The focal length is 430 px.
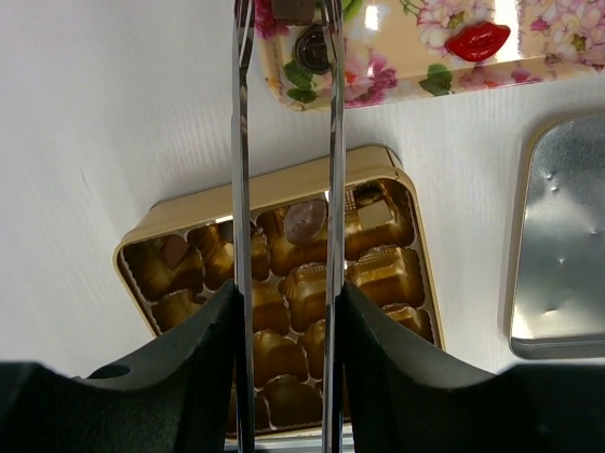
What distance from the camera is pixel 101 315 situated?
0.343 meters

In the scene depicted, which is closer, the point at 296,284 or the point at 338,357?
the point at 338,357

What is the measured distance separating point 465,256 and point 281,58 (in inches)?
7.13

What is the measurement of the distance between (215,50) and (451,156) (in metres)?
0.157

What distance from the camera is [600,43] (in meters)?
0.235

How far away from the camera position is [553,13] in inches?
9.03

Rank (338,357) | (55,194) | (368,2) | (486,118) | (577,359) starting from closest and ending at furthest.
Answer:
(338,357), (368,2), (486,118), (55,194), (577,359)

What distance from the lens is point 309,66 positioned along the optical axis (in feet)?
0.771

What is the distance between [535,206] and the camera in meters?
0.279

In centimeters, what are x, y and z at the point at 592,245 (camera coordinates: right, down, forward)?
(19.9, 1.3, 28.9)

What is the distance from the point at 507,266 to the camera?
0.301 metres

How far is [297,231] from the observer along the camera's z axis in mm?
267

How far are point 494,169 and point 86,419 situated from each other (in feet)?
0.908

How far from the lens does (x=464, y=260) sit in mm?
301

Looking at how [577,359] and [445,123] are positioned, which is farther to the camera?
[577,359]

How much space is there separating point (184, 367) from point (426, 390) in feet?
0.142

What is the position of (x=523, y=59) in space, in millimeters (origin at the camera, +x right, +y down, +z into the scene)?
(124, -94, 241)

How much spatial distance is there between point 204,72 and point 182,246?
0.110m

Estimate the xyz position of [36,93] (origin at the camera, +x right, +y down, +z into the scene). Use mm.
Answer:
(-168, -84, 265)

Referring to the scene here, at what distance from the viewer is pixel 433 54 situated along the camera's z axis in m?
0.242

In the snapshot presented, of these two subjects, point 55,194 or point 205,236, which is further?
point 55,194

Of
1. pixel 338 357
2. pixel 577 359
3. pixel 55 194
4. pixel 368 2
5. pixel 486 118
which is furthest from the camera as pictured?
pixel 577 359

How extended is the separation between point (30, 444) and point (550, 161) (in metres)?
0.298
